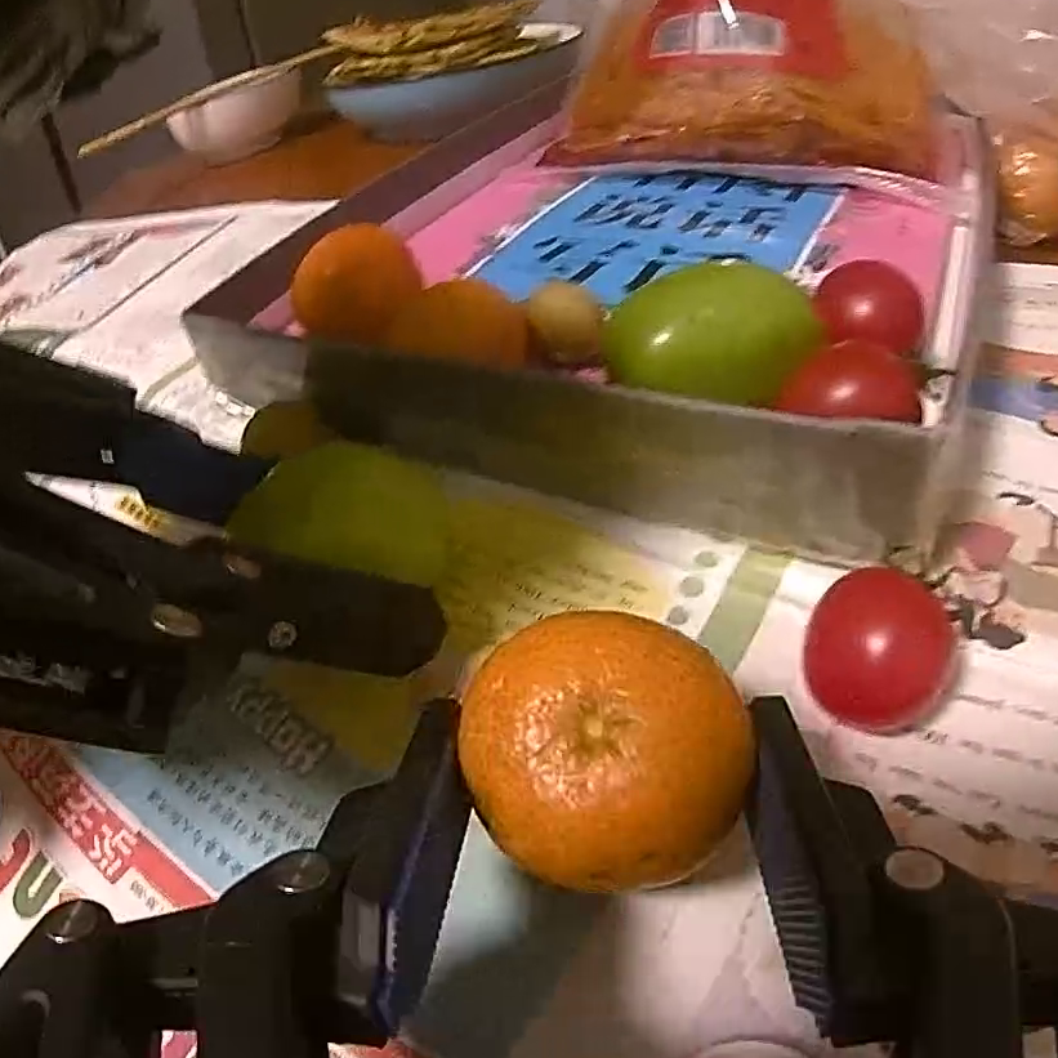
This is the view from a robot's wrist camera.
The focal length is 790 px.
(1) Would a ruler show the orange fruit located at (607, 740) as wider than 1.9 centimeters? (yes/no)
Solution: Yes
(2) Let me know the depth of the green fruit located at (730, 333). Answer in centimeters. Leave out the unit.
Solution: 16.1
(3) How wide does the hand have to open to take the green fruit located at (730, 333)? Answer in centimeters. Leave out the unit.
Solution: 4.6
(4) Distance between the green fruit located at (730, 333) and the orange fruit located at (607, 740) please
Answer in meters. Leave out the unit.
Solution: 0.096
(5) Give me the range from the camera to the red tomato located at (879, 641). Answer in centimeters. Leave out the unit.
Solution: 13.1
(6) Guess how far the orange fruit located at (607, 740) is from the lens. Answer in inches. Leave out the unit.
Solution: 3.7
